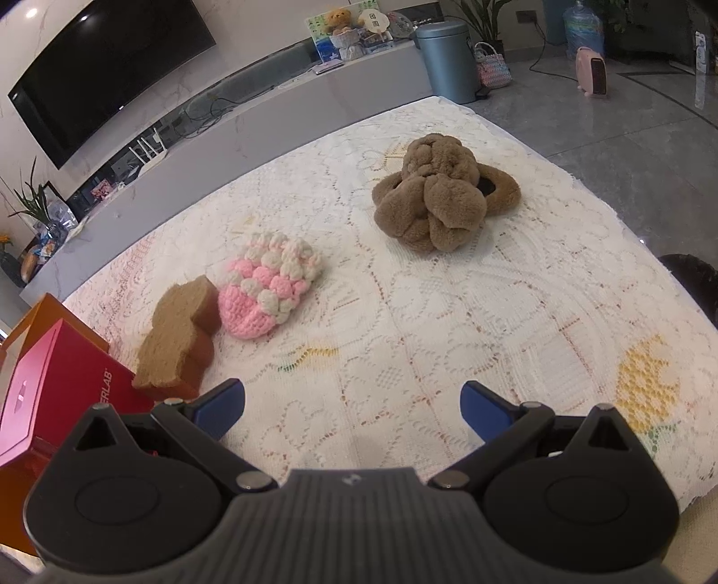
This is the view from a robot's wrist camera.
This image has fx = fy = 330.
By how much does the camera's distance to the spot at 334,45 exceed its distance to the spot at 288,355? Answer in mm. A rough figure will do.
Looks like 1094 millimetres.
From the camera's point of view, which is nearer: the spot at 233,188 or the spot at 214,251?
The spot at 214,251 is in front.
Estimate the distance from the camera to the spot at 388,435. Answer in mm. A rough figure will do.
185 millimetres from the camera.
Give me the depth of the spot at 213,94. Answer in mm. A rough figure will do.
Roughly 1460 millimetres.
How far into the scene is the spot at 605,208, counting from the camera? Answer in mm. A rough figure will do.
226 millimetres or so.
